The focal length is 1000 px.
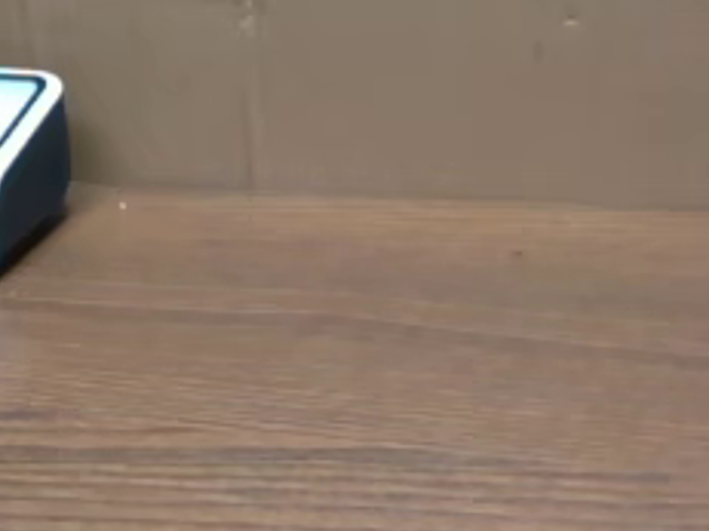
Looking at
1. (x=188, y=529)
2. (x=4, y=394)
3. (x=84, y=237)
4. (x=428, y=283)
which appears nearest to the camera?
(x=188, y=529)

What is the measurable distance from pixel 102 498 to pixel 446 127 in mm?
332

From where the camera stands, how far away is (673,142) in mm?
604

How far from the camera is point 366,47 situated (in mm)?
606

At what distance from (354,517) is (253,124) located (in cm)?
32.7

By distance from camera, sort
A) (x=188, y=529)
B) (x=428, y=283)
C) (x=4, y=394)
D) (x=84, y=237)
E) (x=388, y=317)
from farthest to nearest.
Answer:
(x=84, y=237) > (x=428, y=283) > (x=388, y=317) > (x=4, y=394) > (x=188, y=529)

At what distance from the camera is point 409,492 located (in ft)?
1.285

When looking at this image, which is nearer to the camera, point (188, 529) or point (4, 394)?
point (188, 529)

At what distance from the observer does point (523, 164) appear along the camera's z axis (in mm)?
625

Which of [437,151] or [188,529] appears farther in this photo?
[437,151]

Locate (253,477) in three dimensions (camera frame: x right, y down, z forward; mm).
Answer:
(-41, 84, 398)

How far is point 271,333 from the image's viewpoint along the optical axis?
0.497 meters

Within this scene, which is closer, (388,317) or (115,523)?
(115,523)

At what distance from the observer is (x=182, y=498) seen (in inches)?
15.23

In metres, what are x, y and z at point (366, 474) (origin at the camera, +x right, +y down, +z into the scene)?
(0.004, 0.082, 0.401)

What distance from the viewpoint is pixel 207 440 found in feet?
1.379

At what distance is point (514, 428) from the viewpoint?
1.404 ft

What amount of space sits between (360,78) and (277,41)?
0.056 m

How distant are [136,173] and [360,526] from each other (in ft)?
1.207

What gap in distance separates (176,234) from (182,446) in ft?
0.676

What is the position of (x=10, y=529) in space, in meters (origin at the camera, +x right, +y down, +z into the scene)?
(-0.130, 0.100, 0.370)

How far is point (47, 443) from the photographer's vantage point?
418mm

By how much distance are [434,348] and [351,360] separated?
4.0 cm
